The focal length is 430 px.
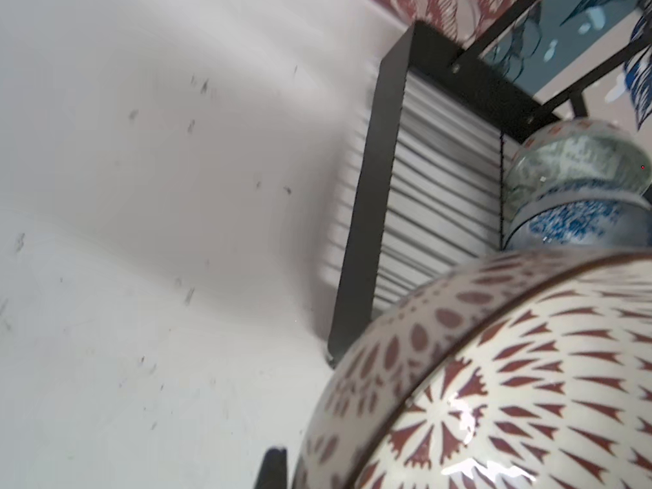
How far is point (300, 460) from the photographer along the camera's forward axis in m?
0.080

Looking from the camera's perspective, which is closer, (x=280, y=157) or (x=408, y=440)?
(x=408, y=440)

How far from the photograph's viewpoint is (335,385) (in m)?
0.083

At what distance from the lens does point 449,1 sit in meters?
0.498

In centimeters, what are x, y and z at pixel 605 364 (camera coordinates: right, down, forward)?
(7.4, 2.9, 12.3)

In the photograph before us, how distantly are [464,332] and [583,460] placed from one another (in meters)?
0.093

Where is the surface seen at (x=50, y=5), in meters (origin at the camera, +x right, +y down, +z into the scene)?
(-0.193, -0.156, 0.285)

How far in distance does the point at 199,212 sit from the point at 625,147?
0.353 meters

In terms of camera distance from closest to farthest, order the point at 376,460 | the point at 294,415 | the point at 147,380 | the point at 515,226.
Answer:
1. the point at 376,460
2. the point at 147,380
3. the point at 294,415
4. the point at 515,226

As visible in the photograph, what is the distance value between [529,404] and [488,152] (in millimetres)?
354

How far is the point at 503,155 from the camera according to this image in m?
0.456

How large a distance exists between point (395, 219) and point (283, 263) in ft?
0.370

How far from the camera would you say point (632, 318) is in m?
0.112

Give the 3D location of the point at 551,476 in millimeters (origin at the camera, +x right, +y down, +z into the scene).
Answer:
(64, 61, 133)

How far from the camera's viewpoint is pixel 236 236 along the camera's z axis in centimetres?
30.3

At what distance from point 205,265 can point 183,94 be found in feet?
0.410

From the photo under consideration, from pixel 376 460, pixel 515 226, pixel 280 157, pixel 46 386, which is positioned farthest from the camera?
pixel 515 226

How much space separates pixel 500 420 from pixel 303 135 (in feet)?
0.891

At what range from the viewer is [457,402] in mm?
135

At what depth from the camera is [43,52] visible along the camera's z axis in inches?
10.75

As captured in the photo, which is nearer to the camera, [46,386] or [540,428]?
[540,428]

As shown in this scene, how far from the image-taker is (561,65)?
1.765 feet

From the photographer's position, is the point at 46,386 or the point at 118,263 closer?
the point at 46,386
